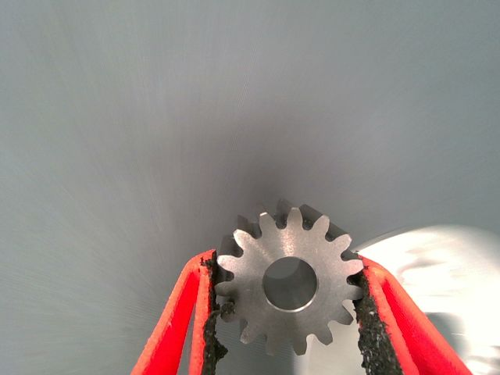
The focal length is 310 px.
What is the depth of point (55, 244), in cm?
15.4
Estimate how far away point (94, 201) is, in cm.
15.6
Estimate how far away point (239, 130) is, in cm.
16.4
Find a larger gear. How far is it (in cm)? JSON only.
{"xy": [301, 233], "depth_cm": 8.1}
